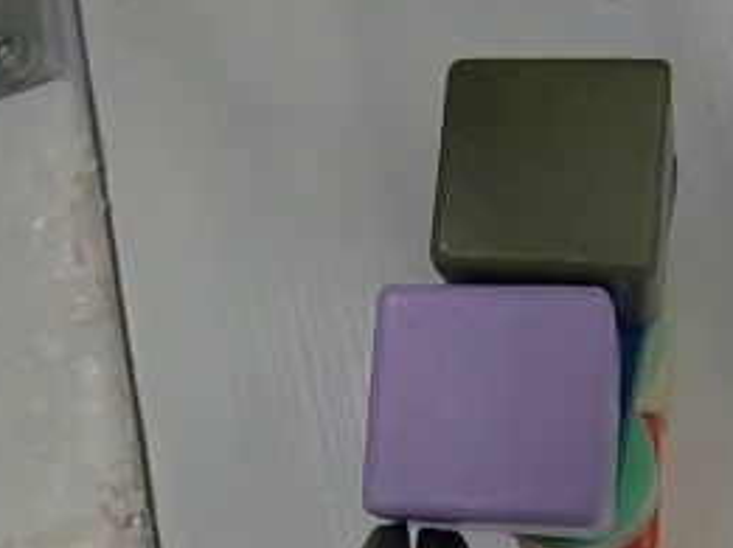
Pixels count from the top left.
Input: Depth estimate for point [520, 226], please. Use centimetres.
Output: 13.9 centimetres
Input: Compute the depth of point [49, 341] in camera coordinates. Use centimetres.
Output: 29.8 centimetres
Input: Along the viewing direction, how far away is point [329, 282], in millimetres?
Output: 288 millimetres
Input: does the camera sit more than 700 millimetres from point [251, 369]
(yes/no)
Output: no
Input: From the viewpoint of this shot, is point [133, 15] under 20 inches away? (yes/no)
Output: yes
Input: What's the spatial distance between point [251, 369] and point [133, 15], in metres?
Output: 0.111 metres
